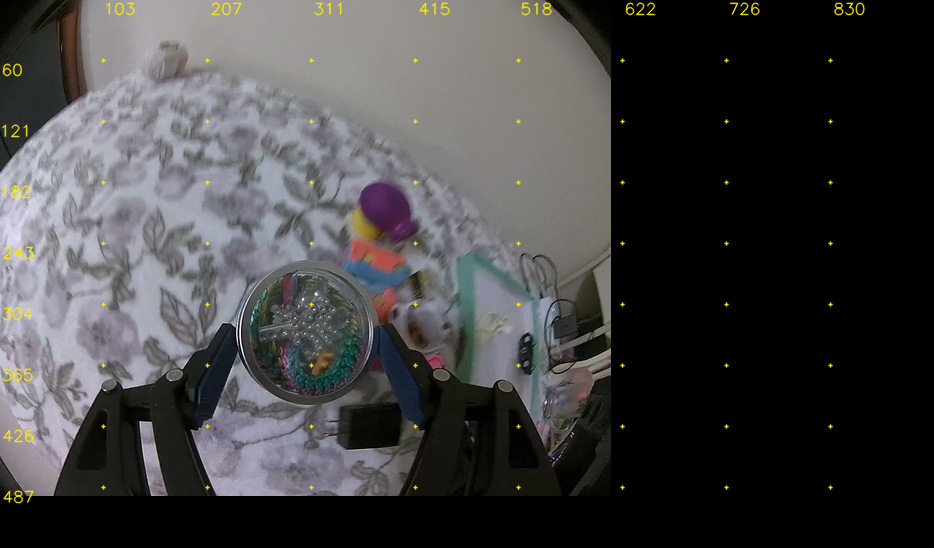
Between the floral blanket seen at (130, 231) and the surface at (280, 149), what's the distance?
Just about 22.3cm.
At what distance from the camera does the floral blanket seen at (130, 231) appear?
Approximately 20.4cm.
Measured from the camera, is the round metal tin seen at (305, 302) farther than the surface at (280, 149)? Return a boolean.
false
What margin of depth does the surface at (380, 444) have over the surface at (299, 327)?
Approximately 3.5cm.
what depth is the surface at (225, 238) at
Close to 23.1cm.
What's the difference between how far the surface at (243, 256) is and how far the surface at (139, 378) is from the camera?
Around 8.3cm, I think.
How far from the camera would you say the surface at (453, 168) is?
Roughly 41.4cm.
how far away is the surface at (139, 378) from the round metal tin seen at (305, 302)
About 16.6cm apart.
